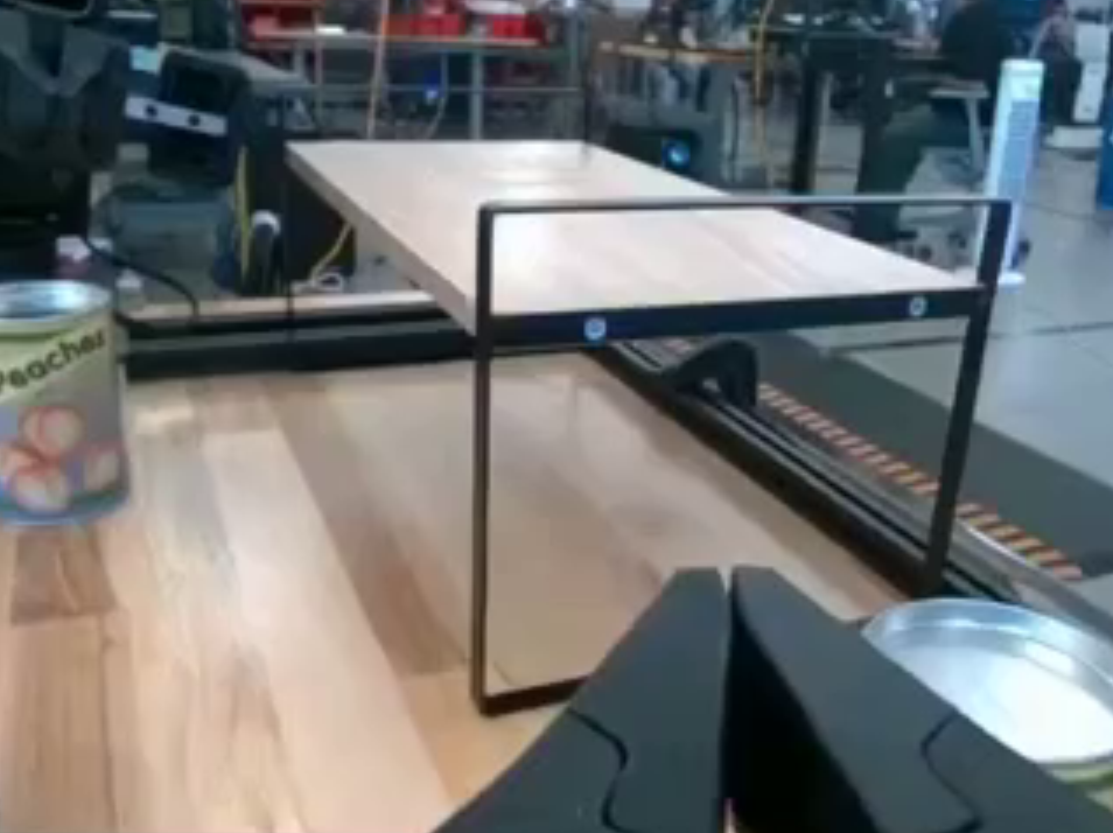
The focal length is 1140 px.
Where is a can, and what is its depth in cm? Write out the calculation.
Pixel: (33, 327)
Opposite edges: (26, 280), (57, 523)
Size in the image = √((57 − 26)² + (523 − 280)²) = 245 px
Real size ≈ 11.0 cm
Distance from the camera = focal length × real size ÷ size in the image = 1140 × 11.0 ÷ 245 = 51.2 cm
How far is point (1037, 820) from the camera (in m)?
0.061
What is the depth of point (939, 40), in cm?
399.5
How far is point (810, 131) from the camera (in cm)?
387.6
